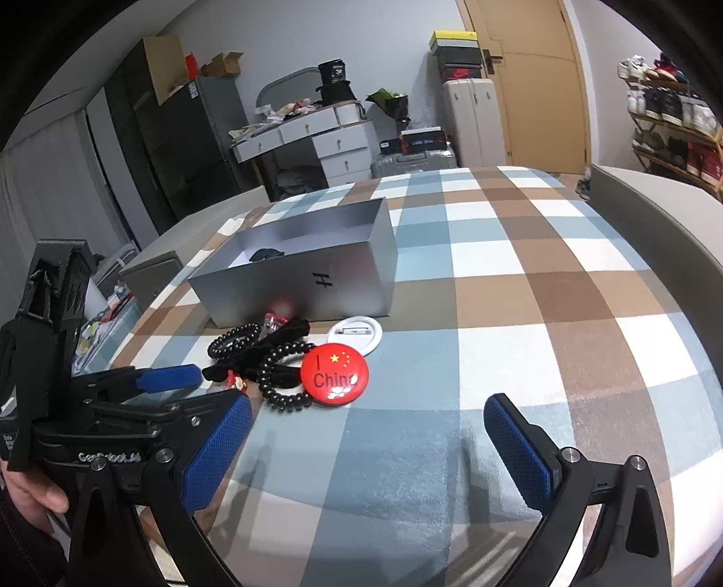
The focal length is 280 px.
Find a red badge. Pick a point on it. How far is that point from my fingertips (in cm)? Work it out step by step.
Where the fingertips would meet: at (371, 390), depth ≈ 12.9 cm
Red badge: at (335, 371), depth ≈ 16.5 cm
Forward = object depth − fingertip depth = 16.5 − 12.9 = 3.6 cm
Right of the fingertips ≈ -2.2 cm
Down from the fingertips ≈ -0.2 cm
Distance = √(forward² + right² + down²) = √(3.6² + (-2.2)² + (-0.2)²) = 4.2 cm
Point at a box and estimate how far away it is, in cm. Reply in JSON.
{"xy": [337, 267], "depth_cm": 18.7}
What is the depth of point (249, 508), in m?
0.11
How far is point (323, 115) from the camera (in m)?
1.35
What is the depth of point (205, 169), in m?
1.64
